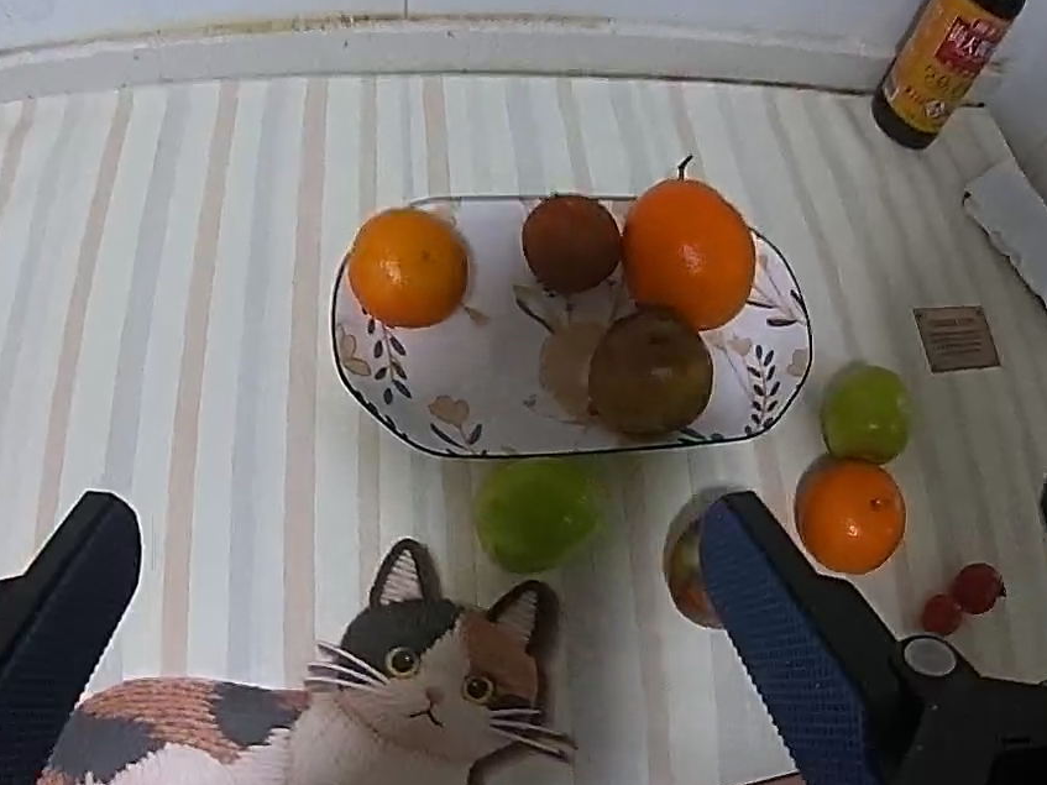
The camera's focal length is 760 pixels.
In the picture, if the dark brownish fruit seen at <571, 240> slid a little to the left, would the sideways gap between the dark brownish fruit seen at <571, 240> and the green apple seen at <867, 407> widen?
(A) yes
(B) no
(A) yes

After rotating the image 180 degrees, is the green apple on the left or right of the dark brownish fruit seen at <571, 240>?
(A) left
(B) right
(A) left

